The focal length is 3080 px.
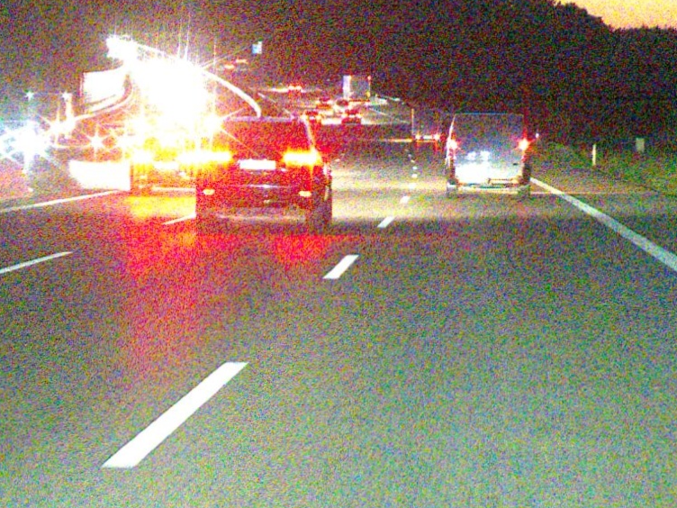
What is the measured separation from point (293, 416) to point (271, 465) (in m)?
2.32

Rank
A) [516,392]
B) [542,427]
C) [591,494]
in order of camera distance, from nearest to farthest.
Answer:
[591,494] < [542,427] < [516,392]

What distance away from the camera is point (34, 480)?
43.2 ft

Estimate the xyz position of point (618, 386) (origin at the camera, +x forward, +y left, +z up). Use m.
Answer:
(18.19, -1.66, -0.78)

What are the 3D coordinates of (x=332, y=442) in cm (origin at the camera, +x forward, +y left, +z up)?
(1478, 3, -89)

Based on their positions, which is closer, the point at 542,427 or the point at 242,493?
the point at 242,493

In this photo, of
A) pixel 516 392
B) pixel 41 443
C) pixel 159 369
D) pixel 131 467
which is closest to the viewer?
pixel 131 467

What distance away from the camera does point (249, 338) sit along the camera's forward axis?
72.5 ft

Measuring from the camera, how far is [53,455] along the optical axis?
46.7 ft

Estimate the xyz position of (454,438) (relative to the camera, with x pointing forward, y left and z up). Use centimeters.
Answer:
(1519, -57, -90)

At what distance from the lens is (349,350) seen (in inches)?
824

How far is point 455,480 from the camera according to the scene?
44.1 ft

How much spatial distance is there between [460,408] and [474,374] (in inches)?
92.9

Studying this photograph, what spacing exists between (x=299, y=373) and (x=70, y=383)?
1.59 meters

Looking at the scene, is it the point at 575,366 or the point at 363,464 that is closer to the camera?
the point at 363,464

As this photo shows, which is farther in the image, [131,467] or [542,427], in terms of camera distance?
[542,427]

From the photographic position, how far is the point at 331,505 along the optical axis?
40.6ft

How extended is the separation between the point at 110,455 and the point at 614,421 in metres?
3.10

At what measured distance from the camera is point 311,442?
14886 millimetres

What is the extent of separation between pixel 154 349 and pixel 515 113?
4911 centimetres

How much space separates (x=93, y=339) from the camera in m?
21.8

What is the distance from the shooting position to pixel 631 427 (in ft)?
51.6

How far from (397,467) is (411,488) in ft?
2.63
